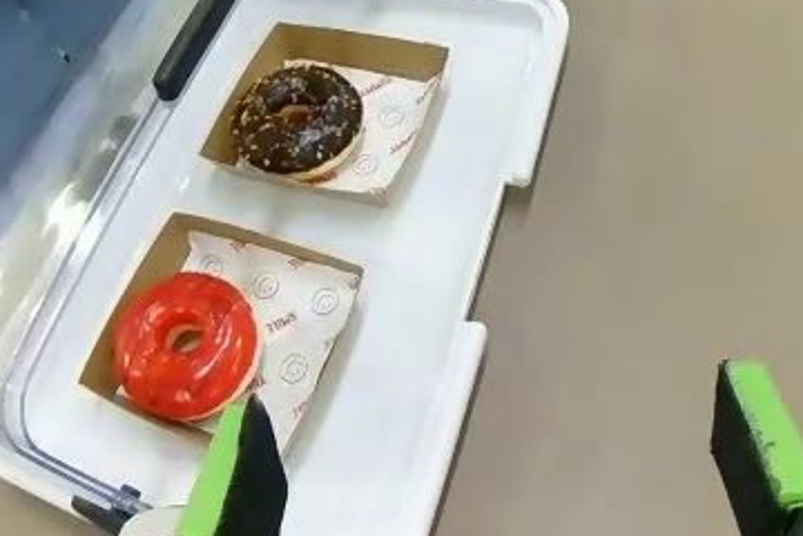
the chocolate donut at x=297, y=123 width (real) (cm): 9
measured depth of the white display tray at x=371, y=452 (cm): 43
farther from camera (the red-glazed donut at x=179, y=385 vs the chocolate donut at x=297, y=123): chocolate donut
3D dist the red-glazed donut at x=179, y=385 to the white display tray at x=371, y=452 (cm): 12
